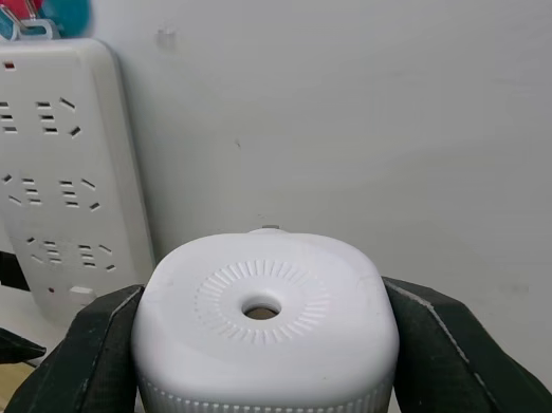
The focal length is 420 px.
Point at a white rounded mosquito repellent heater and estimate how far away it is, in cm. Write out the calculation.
Location: (264, 333)
Opposite edges: (136, 368), (393, 368)
Span in pixels = 393 - 136 = 257 px
Actual span ~ 4.8 cm
Distance = focal length * actual span / span in pixels = 420 * 4.8 / 257 = 7.8 cm
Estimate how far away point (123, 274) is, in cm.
22.7
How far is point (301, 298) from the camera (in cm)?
9.1
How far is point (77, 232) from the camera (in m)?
0.220
